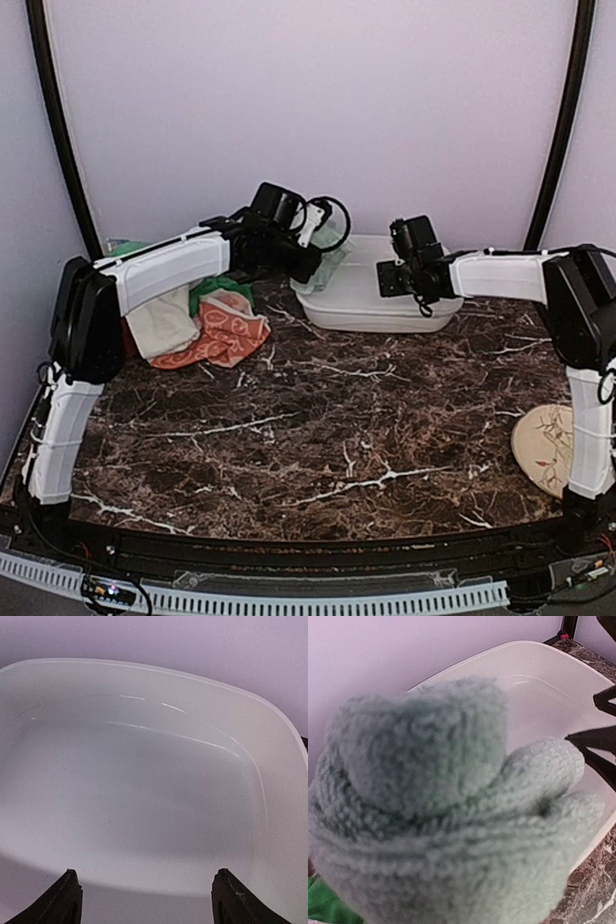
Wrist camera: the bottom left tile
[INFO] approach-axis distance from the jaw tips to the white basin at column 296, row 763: 104 millimeters
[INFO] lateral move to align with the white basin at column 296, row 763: right: 146 millimeters
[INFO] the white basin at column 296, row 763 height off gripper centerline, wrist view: up: 15 millimeters
